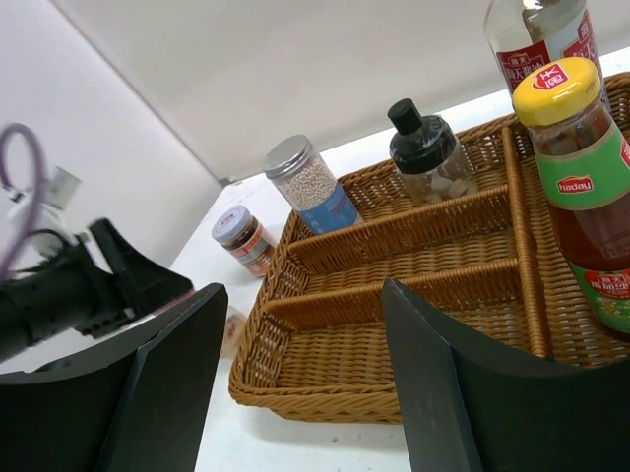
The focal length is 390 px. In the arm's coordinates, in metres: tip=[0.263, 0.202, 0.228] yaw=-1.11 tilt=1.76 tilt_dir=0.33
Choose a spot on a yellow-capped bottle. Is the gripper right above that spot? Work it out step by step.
Yellow-capped bottle: pixel (576, 188)
Going straight down, the gripper lands: below the image
Error right in the image ≈ 0.116 m
Error up in the image ≈ 0.053 m
Image right, in the arm's axes = (cos(yaw), sin(yaw)) = (cos(-1.11), sin(-1.11)) = (0.445, -0.896)
Image up, in the arm's axes = (-sin(yaw), cos(yaw)) = (0.896, 0.445)
Move = error right * image right + error up * image up = 0.116 * (0.445, -0.896) + 0.053 * (0.896, 0.445) = (0.099, -0.080) m
Target = tip + move = (0.263, 0.202) + (0.099, -0.080) = (0.362, 0.122) m
Length of the move = sqrt(0.099^2 + (-0.080)^2) = 0.127 m
Lined up (within 0.02 m)? 0.127 >= 0.02, so no
